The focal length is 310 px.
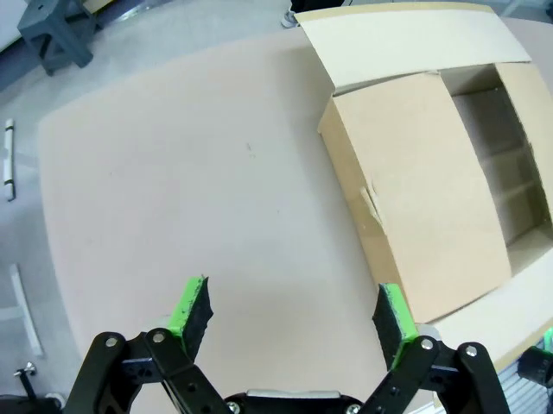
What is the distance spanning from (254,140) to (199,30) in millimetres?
1224

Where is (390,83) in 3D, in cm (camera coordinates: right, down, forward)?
(11.6, -13.2, 28.9)

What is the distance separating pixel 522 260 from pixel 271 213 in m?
0.325

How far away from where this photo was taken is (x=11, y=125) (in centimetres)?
119.9

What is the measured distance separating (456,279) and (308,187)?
20.5 centimetres

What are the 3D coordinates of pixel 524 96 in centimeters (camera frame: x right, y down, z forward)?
(32.5, -15.2, 29.8)

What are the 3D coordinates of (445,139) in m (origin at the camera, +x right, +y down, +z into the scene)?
(0.173, -0.074, 0.284)

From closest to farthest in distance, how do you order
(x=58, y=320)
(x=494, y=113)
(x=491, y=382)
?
(x=491, y=382)
(x=494, y=113)
(x=58, y=320)

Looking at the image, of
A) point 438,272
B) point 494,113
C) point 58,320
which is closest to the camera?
point 438,272

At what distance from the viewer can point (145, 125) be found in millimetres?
389

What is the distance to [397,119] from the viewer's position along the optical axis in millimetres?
285

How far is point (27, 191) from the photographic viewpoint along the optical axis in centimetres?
111.5

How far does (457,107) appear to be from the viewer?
403mm

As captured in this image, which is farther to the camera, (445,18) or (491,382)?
(445,18)

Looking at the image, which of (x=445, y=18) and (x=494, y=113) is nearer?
(x=445, y=18)

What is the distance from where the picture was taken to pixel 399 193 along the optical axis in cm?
27.9

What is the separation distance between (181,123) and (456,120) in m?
0.335

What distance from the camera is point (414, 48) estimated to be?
30.0 cm

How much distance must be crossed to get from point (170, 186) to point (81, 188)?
13.6 centimetres

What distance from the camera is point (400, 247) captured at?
0.275 metres

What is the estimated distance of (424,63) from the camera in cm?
29.7

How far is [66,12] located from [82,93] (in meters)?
0.443

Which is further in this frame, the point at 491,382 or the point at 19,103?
the point at 19,103
